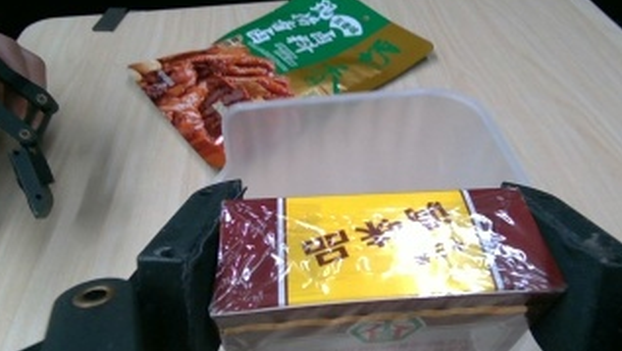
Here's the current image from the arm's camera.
Guess how far the spot at (446, 206) is from the lens. Reply in plain English.
Approximately 3.2in.
How far does the spot at (395, 299) lie from the point of view of this shot? Reply in plain English.
2.7in from the camera.
Between the spot at (411, 273) and the spot at (187, 51), which is at greater depth? Reply in plain English.
The spot at (187, 51) is the more distant one.
